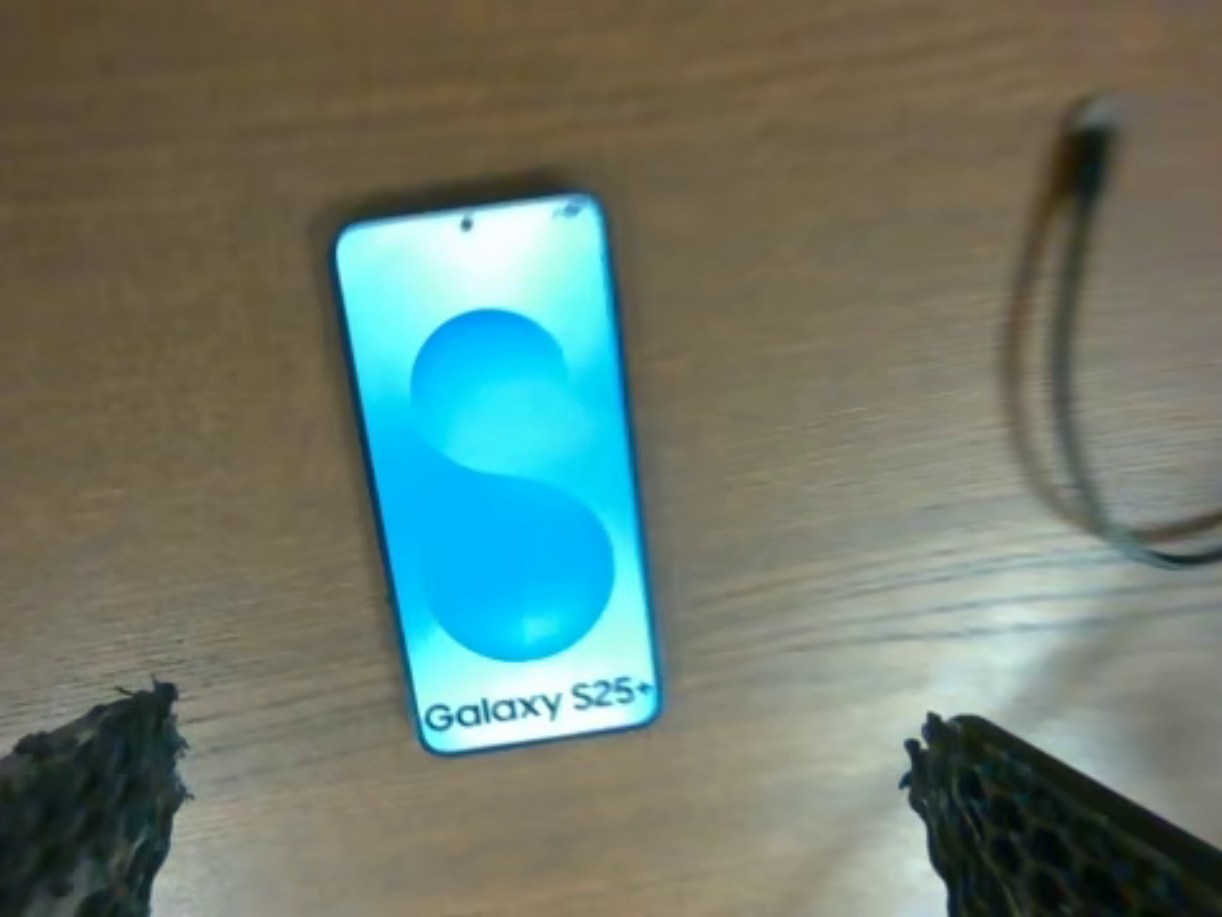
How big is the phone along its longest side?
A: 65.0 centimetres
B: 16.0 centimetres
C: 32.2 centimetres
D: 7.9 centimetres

B

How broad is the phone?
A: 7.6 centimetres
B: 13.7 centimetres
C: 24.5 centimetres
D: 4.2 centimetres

A

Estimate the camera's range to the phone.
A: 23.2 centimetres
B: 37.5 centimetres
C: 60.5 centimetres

A

